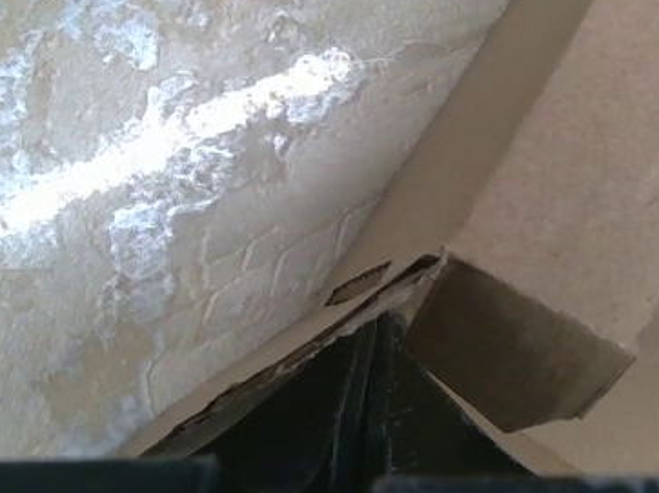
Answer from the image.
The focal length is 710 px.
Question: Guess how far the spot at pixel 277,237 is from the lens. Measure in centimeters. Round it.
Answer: 15 centimeters

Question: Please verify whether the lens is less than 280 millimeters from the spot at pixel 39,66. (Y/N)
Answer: Y

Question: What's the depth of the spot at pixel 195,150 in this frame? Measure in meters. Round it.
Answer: 0.15 meters

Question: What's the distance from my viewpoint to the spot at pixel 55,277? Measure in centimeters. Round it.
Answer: 14 centimeters

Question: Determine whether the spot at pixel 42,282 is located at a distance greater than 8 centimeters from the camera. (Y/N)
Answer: Y

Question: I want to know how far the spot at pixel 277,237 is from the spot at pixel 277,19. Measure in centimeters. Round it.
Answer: 5 centimeters

